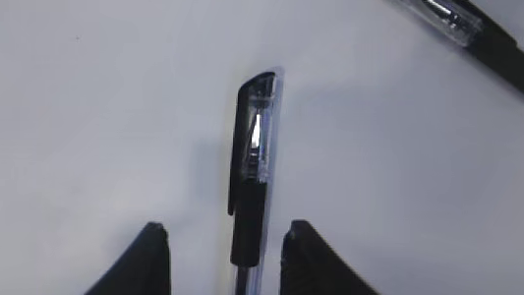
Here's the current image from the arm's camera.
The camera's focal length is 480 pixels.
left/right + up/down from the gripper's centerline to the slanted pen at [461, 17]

8.1 cm to the right / 4.2 cm up

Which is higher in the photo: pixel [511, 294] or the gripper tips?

the gripper tips

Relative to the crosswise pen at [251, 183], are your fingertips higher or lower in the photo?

lower

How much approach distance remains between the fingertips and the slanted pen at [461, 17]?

roughly 6.2 cm

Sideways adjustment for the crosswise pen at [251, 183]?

1.1 cm to the right

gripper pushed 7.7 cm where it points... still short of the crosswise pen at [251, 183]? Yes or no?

no

